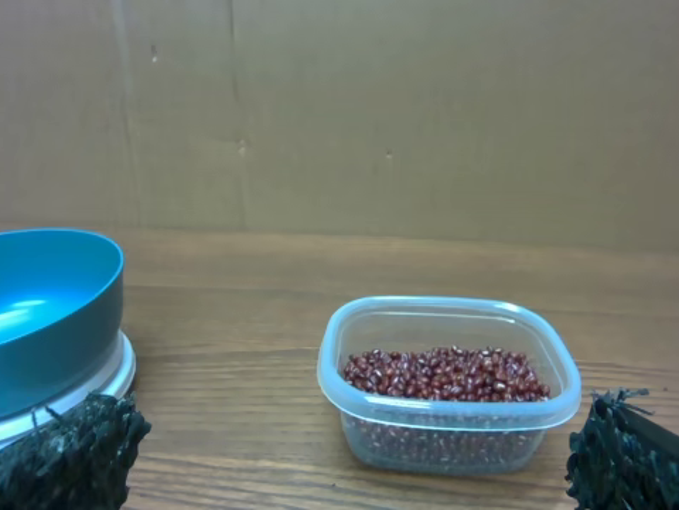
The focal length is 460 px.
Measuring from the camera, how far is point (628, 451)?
0.077 metres

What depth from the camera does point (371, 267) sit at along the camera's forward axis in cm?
55.3

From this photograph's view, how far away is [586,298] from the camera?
1.608ft

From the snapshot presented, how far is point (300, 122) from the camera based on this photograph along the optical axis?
0.583 metres

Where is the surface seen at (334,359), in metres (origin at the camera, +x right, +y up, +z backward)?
(-0.003, -0.066, -0.292)

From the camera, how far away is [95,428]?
0.082m

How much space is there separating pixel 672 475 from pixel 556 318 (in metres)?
0.425

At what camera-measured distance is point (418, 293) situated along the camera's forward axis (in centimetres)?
49.4

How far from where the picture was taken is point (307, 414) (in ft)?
1.115

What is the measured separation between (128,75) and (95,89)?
0.161ft

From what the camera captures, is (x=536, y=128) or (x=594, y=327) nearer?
(x=594, y=327)

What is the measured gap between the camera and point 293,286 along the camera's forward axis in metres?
0.509

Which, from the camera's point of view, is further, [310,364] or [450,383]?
[310,364]

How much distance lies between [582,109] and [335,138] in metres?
0.306

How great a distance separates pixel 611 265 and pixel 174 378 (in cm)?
52.1

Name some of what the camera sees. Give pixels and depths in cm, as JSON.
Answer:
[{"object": "cardboard-coloured wall", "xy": [408, 115], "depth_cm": 56.7}, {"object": "bowl", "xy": [12, 319], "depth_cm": 37.2}, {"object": "beans", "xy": [444, 376], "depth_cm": 30.6}]

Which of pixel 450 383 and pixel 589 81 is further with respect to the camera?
pixel 589 81

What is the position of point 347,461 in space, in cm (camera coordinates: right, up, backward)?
(0.6, -13.6, -30.2)
